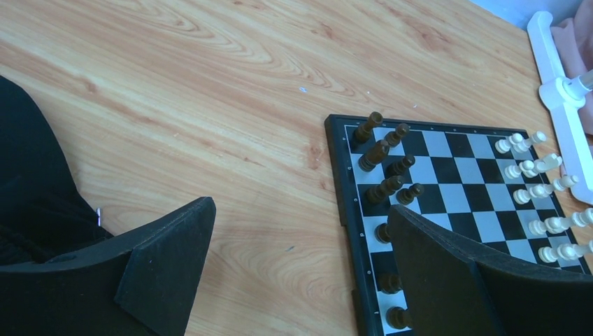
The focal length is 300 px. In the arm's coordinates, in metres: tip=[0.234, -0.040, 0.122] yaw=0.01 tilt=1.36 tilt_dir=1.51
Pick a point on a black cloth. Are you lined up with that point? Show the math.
Black cloth: pixel (48, 217)
Where the gripper would land, going straight down: (260, 254)
Offset right in the picture ≈ -0.137 m
Offset up in the picture ≈ 0.004 m
Picture right, in the arm's axes = (cos(yaw), sin(yaw)) = (cos(0.01), sin(0.01)) = (1.000, 0.010)
Picture up, in the arm's axes = (-sin(yaw), cos(yaw)) = (-0.010, 1.000)
Move = offset right × picture right + offset up × picture up = -0.137 × (1.000, 0.010) + 0.004 × (-0.010, 1.000) = (-0.137, 0.003) m
New position = tip + move = (0.234, -0.040) + (-0.137, 0.003) = (0.097, -0.037) m
Distance to move = √((-0.137)² + 0.003²) = 0.137 m
Lined up (within 0.02 m)? 0.137 ≥ 0.02, so no
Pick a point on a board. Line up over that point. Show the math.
Board: pixel (466, 202)
Where the gripper would land, going straight down: (260, 254)
Offset right in the picture ≈ 0.207 m
Offset up in the picture ≈ 0.064 m
Picture right, in the arm's axes = (cos(yaw), sin(yaw)) = (cos(0.01), sin(0.01)) = (1.000, 0.010)
Picture up, in the arm's axes = (-sin(yaw), cos(yaw)) = (-0.010, 1.000)
Move = offset right × picture right + offset up × picture up = 0.207 × (1.000, 0.010) + 0.064 × (-0.010, 1.000) = (0.206, 0.066) m
New position = tip + move = (0.234, -0.040) + (0.206, 0.066) = (0.440, 0.026) m
Distance to move = √(0.206² + 0.066²) = 0.216 m
Lined up to begin with (within 0.02 m)? 0.216 ≥ 0.02, so no
